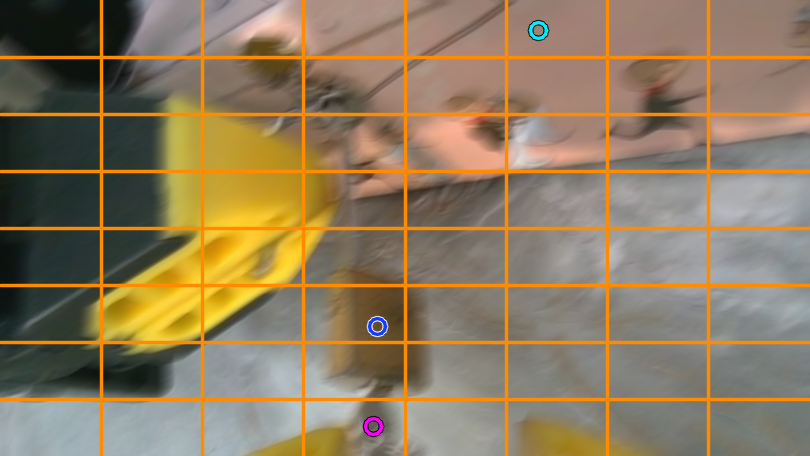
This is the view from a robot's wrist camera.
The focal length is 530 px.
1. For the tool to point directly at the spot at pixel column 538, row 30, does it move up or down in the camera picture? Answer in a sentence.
It has to go up to point at the spot at pixel column 538, row 30.
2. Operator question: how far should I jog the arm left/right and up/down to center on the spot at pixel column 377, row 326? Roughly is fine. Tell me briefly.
13 mm left and 5 mm up, then it's aligned.
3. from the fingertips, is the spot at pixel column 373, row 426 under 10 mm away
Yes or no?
No
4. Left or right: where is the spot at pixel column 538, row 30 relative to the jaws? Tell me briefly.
right
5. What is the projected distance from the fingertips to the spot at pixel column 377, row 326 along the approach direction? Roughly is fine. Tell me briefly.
32 mm or so.
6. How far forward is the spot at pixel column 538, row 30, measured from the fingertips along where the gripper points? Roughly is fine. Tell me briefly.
The spot at pixel column 538, row 30: 52 mm.
